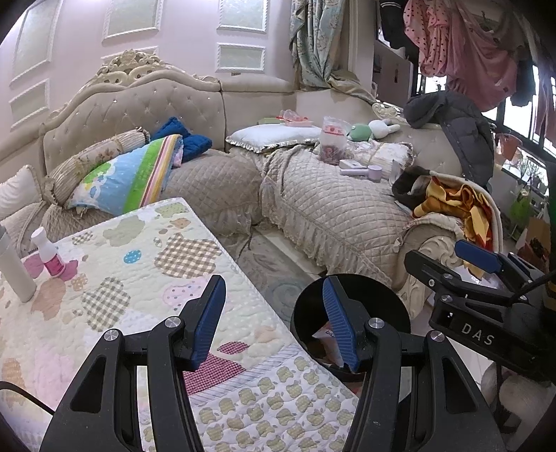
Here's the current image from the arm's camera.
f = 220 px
| depth reading for the point at (244, 130) | 1.52 meters |
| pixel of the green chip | not in the image |
| viewer distance to the point at (211, 226) | 1.15 meters |
